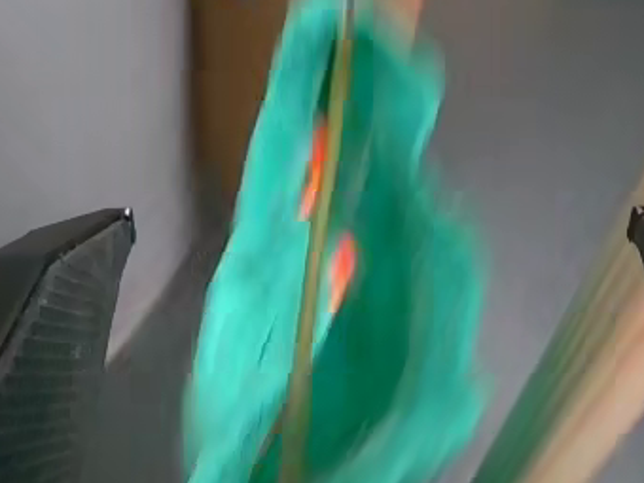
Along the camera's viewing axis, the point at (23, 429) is 7.2 centimeters out.
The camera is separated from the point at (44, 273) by 8.0 centimeters.
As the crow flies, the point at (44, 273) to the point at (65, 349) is 0.9 centimeters.
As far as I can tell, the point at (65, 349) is 8.3 centimeters from the camera.
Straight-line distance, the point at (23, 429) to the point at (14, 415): 0.3 centimeters.
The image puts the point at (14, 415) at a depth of 7.0 centimeters.
